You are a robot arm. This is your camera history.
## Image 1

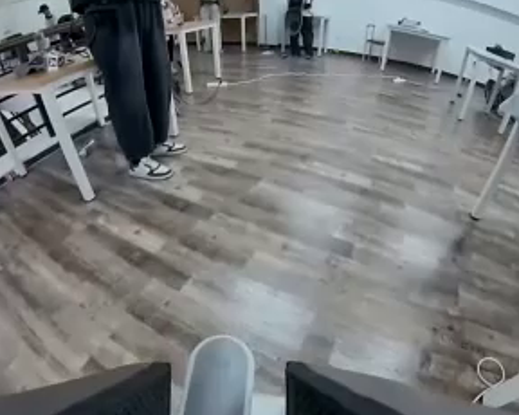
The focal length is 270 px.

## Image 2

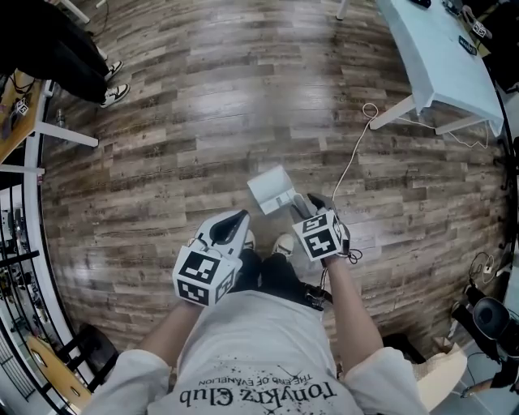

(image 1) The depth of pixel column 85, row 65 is one thousand one hundred sixty millimetres.
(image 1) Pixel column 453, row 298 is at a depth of one thousand thirty-seven millimetres.
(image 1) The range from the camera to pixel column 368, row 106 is two thousand seven hundred fourteen millimetres.
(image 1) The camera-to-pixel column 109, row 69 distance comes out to one thousand one hundred eighty-six millimetres.
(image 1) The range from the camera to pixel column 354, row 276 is one thousand one hundred twenty-three millimetres.
